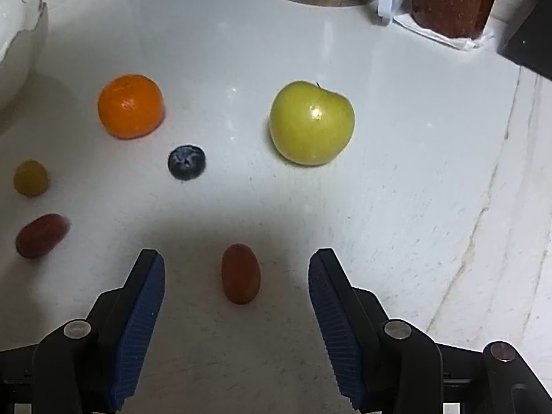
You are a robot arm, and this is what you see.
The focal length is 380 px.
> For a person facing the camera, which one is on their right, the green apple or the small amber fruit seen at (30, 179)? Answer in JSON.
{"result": "the small amber fruit"}
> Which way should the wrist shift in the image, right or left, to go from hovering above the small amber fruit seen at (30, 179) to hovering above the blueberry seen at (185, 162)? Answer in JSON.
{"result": "right"}
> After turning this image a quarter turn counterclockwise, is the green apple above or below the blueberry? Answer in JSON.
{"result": "above"}
